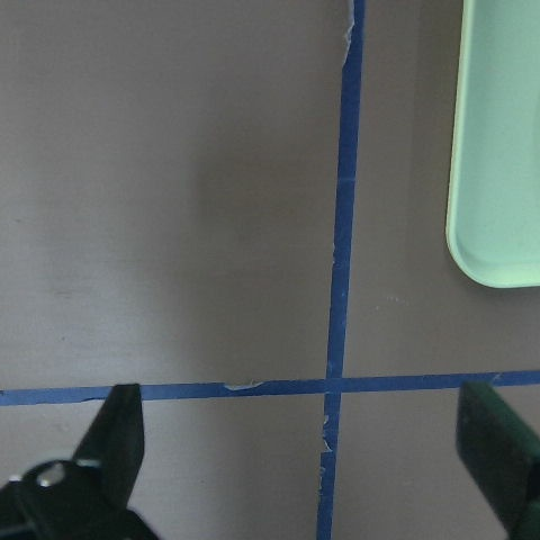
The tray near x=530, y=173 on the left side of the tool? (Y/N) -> N
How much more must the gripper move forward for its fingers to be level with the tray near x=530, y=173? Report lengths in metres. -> 0.140
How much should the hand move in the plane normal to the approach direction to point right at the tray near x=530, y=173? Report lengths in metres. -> 0.129 right; 0.062 up
